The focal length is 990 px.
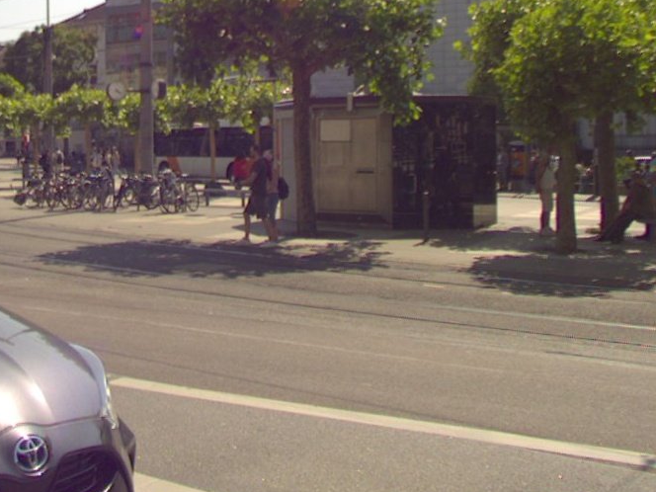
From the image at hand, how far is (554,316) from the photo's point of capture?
39.6 ft

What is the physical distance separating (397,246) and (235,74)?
481 centimetres

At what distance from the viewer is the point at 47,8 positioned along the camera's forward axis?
50953 mm

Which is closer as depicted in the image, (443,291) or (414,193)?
(443,291)

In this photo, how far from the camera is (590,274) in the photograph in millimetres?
16375

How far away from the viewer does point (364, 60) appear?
1810 cm

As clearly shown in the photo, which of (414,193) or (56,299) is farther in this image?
(414,193)

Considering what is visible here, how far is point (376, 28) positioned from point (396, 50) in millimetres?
1999

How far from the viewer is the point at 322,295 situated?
1348cm

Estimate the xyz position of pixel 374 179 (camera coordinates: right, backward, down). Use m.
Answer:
(0.90, -21.40, -1.35)

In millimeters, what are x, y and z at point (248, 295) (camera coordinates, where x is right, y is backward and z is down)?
(-1069, -13520, 658)

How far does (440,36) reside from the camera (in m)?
19.0

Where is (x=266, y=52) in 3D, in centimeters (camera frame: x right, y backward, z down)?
(-127, -2097, -395)

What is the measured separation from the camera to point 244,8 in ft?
60.1

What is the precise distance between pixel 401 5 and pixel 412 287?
6.63 m

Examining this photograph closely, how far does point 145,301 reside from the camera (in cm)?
1231

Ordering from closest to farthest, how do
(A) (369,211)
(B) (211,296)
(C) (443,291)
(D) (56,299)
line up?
(D) (56,299) < (B) (211,296) < (C) (443,291) < (A) (369,211)

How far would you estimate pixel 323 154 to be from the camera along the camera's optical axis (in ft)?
71.7

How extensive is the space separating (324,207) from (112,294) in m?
9.18

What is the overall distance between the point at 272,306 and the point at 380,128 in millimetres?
9518

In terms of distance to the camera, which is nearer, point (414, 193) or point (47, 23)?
point (414, 193)

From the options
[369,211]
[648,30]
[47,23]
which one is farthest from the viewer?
[47,23]

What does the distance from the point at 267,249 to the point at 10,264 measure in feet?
15.0
